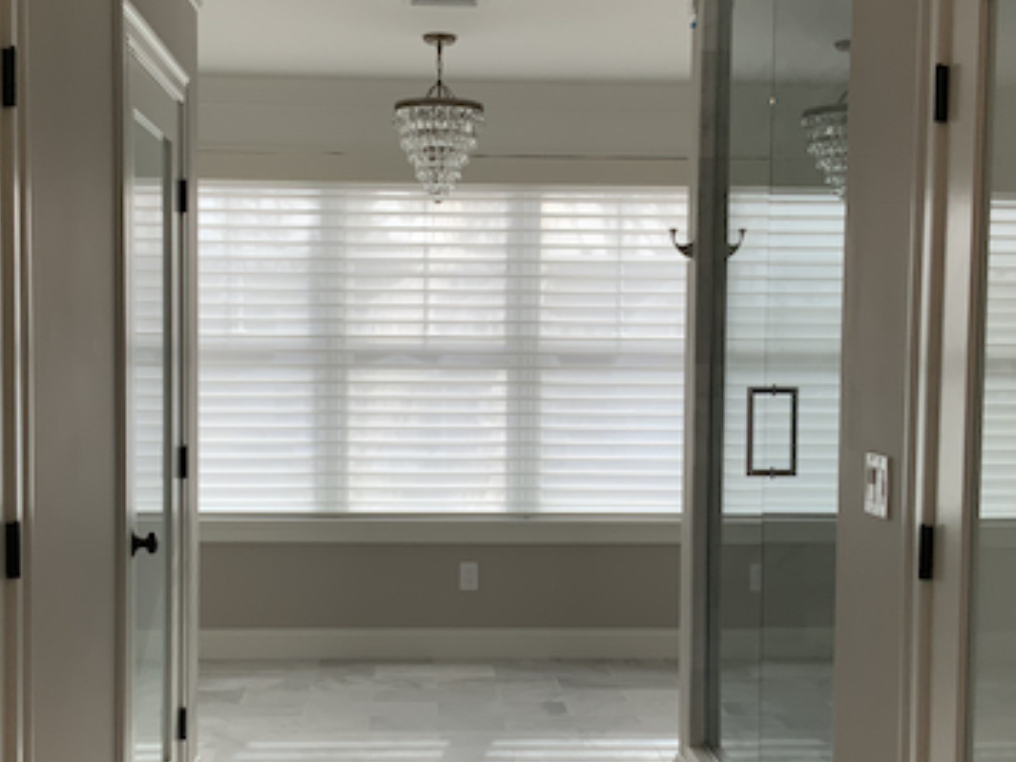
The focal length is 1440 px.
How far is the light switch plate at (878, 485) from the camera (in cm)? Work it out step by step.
Edges: (877, 452), (876, 518)
True size: about 12.1 cm
Size in the image = sqrt((877 - 876)^2 + (518 - 452)^2) = 66 px
Depth = focal length * true size / size in the image = 1440 * 12.1 / 66 = 264.0 cm
